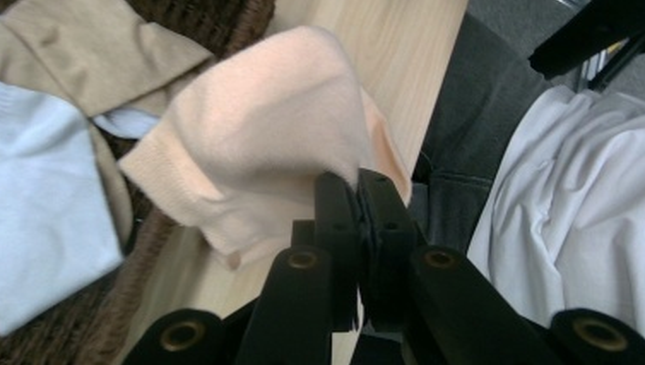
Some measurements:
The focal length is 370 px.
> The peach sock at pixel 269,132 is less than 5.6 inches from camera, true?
Yep
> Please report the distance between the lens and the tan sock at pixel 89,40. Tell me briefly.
8.9 inches, roughly.
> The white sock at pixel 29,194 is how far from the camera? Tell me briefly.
Estimated at 8.5 inches.
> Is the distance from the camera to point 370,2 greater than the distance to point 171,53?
Yep
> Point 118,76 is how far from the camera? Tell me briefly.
Close to 9.0 inches.
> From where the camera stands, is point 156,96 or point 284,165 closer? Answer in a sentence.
Point 284,165 sits closer.
